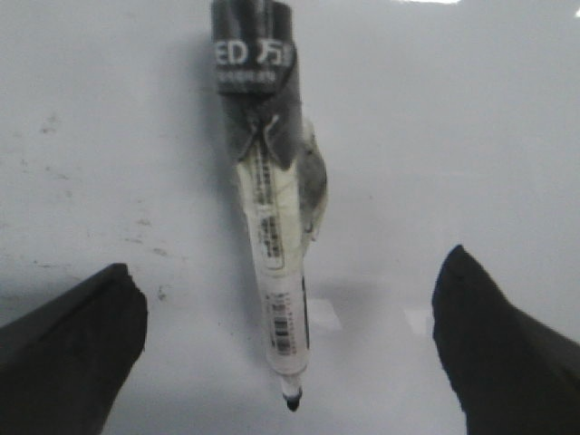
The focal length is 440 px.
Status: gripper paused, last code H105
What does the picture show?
A pen-like object with a dark printed top, a white printed lower part and a dark tip lies on a pale surface between two dark gripper fingers.
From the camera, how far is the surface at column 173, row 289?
16.1 centimeters
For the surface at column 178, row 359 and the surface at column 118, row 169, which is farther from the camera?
the surface at column 178, row 359
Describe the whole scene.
A slim black and white object with printing on it lies on a pale, slightly shiny surface, with its dark tip towards the bottom of the view. Two blurry dark gripper fingers come in from the lower left and lower right. Faint dark smudges mark the surface on the left.
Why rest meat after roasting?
Resting lets the juices settle so less of them run out when the meat is cut.
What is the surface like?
It is a smooth, pale grey surface with some dark smudges on the left.
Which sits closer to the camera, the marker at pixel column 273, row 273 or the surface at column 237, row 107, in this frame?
the surface at column 237, row 107
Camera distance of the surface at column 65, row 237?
15.1 centimeters
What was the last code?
It was H105.
